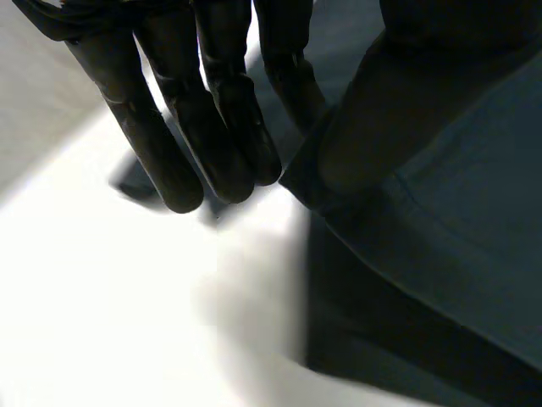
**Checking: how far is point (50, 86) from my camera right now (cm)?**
About 61.2 cm from the camera.

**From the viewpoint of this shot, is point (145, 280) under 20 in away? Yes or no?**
yes

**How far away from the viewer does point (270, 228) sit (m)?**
Approximately 0.366 m.

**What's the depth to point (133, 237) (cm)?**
Maybe 41.4 cm.

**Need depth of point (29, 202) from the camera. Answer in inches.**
20.9 in.

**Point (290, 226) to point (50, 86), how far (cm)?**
About 55.7 cm.

